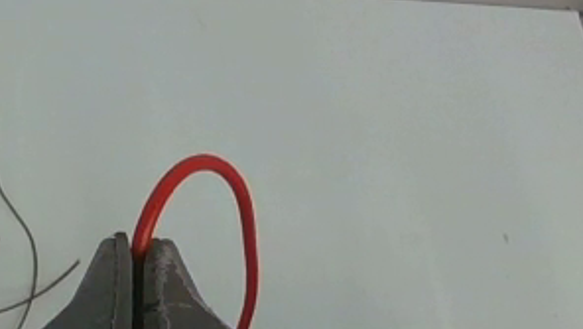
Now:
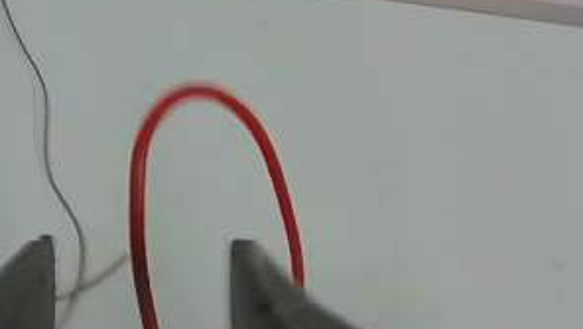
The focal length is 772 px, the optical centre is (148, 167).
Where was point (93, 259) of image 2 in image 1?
[46, 266]
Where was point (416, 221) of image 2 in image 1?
[364, 207]
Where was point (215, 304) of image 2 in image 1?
hidden
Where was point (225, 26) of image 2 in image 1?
[165, 31]
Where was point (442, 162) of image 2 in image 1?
[386, 148]
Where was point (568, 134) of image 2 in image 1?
[509, 113]
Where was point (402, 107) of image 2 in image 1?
[344, 97]
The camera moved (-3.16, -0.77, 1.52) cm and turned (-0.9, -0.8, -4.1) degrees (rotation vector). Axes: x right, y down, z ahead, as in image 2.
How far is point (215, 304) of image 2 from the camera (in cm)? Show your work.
Match in image 1: hidden, so can't triangulate
Depth ~ 54.7 cm
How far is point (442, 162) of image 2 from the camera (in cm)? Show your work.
Match in image 1: (386, 148)
Lens distortion: small
Without the rotation = (386, 148) rotated by (0.9, 0.8, 4.1) degrees = (399, 153)
Disparity in x = 399 - 442 = -43 px
Pixels from centre = 399 - 148 = 251 px
Depth = (focal length * move right - pixels from centre * move ahead) / disparity = (772 * (-3.16) - 251 * 1.52) / (-43) = (-2439.52 - 381.52) / (-43) = -2821.04 / (-43) = 65.6 cm
